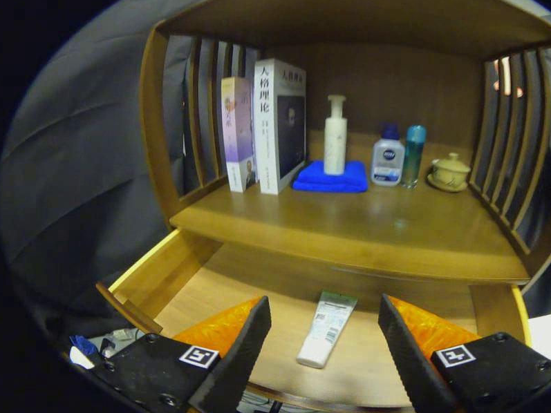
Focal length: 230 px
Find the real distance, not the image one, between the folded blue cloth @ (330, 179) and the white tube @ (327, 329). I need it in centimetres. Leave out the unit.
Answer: 27.9
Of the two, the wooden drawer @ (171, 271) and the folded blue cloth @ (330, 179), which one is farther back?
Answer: folded blue cloth
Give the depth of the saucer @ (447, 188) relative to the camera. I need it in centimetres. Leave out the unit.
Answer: 34.2
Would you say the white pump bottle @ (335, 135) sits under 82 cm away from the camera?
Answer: Yes
